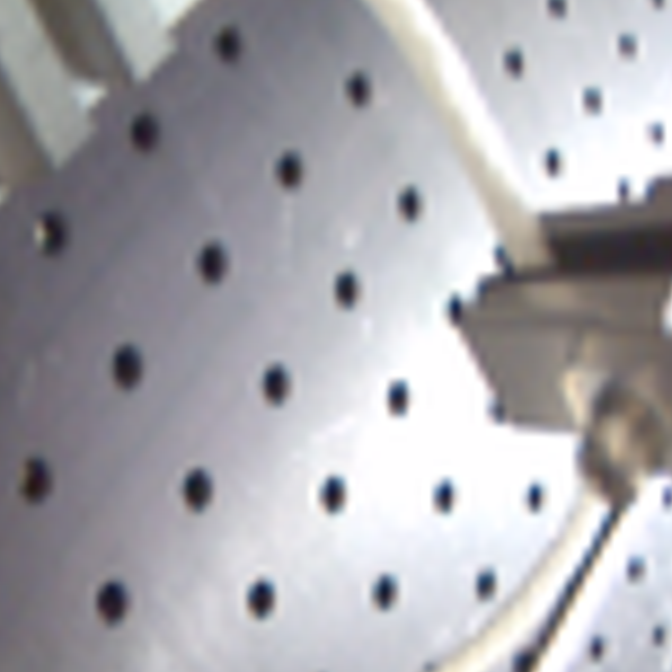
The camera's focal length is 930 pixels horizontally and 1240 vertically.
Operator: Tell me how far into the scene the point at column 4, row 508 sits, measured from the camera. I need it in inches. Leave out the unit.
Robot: 6.4
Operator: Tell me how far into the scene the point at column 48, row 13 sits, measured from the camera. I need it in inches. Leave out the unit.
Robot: 6.4
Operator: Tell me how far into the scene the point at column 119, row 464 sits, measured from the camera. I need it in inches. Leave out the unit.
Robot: 7.0
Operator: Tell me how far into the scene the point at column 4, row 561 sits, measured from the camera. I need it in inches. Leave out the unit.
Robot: 6.4
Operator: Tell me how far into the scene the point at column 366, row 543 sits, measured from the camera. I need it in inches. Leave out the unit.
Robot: 8.5
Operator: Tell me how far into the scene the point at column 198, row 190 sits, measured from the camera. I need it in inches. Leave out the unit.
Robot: 7.4
